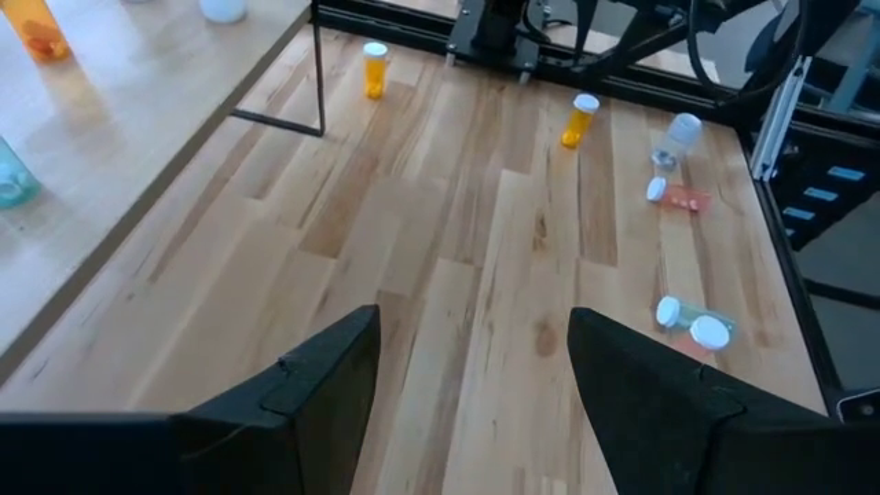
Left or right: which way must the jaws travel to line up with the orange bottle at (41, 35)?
Looks like left.

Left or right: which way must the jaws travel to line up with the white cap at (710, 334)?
Looks like right.

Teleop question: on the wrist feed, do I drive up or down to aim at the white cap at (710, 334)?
Shift down.

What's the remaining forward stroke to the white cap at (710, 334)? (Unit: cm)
About 20.2 cm, forward only.

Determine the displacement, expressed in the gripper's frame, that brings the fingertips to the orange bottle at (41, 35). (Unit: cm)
It's 26.9 cm to the left, 8.9 cm up and 21.7 cm forward in the gripper's frame.

